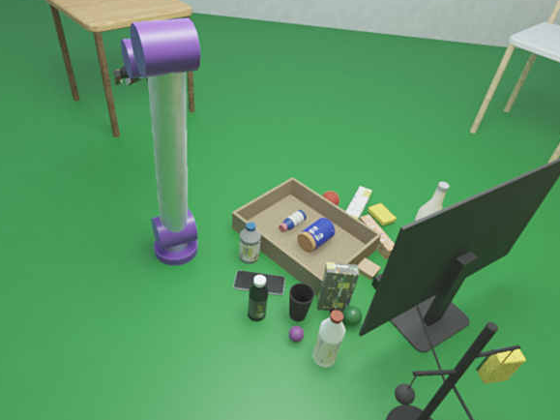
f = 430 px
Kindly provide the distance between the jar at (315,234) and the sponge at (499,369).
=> approx. 67cm
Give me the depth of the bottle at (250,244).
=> approx. 130cm
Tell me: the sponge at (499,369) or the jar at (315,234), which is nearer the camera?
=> the sponge
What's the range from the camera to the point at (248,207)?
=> approx. 147cm
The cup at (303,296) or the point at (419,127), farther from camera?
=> the point at (419,127)
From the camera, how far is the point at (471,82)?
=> approx. 261cm
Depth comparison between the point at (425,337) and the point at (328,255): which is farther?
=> the point at (328,255)
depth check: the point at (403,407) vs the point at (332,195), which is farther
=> the point at (332,195)
